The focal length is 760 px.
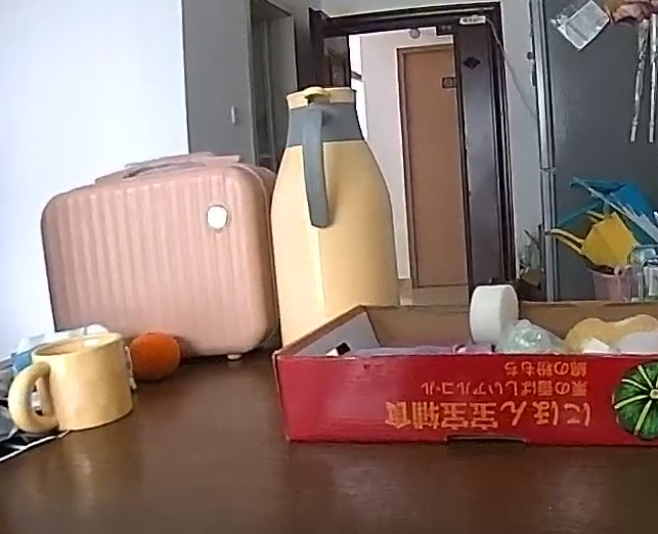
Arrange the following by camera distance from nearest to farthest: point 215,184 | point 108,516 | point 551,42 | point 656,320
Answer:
1. point 108,516
2. point 656,320
3. point 215,184
4. point 551,42

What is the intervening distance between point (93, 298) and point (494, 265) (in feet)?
14.146

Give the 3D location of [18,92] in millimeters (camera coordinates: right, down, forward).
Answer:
(-1458, -868, 3327)

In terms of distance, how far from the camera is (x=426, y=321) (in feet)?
2.544

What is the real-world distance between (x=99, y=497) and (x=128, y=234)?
45.8 cm

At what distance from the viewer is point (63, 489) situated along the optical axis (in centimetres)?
54.3

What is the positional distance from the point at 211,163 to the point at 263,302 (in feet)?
0.614

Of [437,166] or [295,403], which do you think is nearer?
[295,403]

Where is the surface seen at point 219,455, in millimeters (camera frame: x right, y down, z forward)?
(-88, 145, 582)

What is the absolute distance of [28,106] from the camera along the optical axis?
332.0 cm

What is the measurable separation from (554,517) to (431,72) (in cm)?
513.2

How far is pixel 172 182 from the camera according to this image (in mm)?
905

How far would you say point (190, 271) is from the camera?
91.3 centimetres

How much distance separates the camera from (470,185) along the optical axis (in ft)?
16.505

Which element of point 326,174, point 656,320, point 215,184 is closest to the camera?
point 656,320

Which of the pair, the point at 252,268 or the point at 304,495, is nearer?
the point at 304,495

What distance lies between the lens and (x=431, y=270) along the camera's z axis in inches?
213.72

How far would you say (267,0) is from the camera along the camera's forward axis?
13.548 ft

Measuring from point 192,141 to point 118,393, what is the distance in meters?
2.628

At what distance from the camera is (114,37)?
3183 millimetres

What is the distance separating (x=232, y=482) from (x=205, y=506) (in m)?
0.042

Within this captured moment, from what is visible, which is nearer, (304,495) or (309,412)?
(304,495)

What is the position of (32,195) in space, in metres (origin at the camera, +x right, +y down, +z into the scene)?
(-1.379, -0.377, 3.367)
